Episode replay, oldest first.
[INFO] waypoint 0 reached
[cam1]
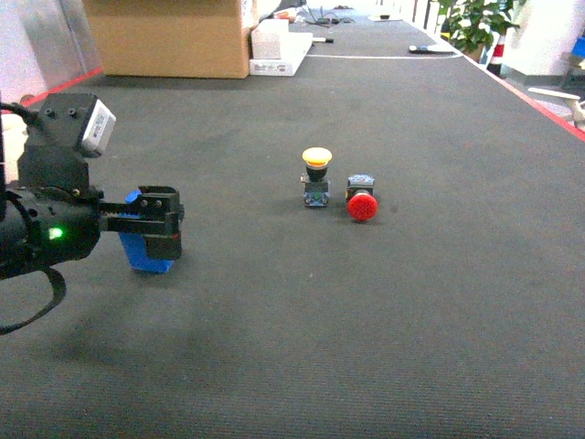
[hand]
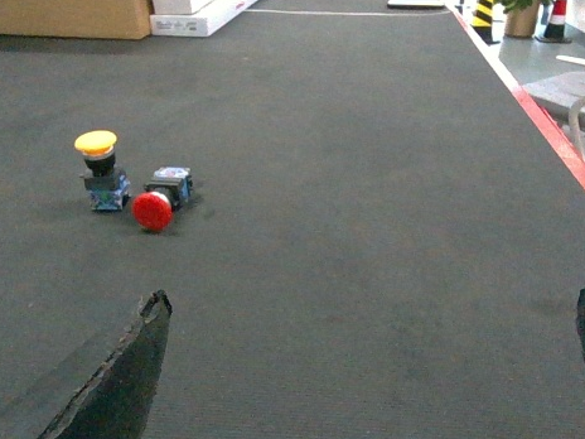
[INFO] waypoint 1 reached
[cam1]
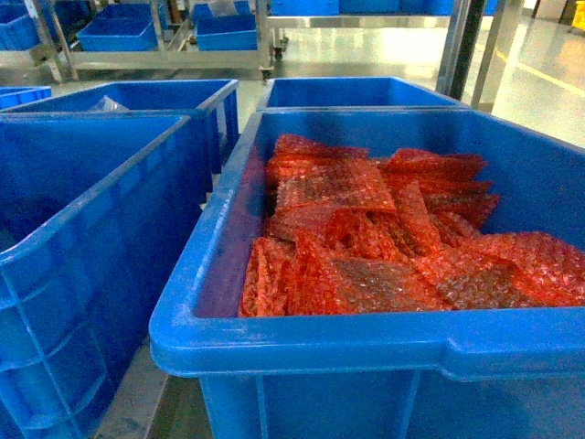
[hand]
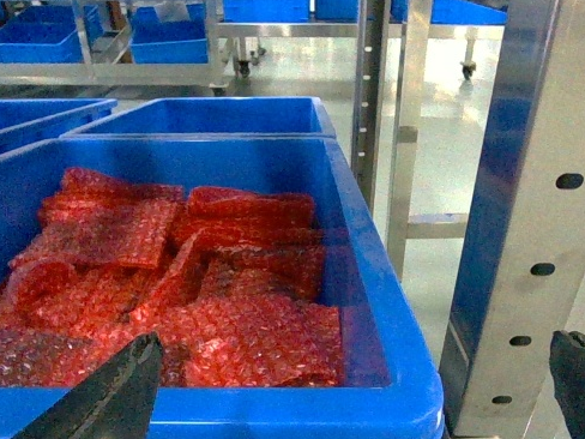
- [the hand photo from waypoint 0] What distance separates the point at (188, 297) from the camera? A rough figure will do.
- 17 inches
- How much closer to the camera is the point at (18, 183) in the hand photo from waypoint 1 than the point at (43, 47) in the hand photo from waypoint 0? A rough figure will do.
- 24 inches
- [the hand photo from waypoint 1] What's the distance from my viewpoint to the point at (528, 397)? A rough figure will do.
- 11 inches
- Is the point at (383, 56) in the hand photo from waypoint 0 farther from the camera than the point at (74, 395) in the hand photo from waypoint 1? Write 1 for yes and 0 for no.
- 1
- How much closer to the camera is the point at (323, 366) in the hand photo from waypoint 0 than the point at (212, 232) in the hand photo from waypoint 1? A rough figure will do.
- 4 inches
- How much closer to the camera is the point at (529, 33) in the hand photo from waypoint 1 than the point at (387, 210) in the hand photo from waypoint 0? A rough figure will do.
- 13 inches
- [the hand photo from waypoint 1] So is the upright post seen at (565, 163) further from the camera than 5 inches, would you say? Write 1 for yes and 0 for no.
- 1
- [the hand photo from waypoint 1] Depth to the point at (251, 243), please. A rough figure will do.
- 19 inches
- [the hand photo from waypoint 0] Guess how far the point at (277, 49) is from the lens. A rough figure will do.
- 43 inches
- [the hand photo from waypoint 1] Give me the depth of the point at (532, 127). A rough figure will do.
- 8 inches
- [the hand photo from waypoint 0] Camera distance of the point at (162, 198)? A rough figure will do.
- 20 inches
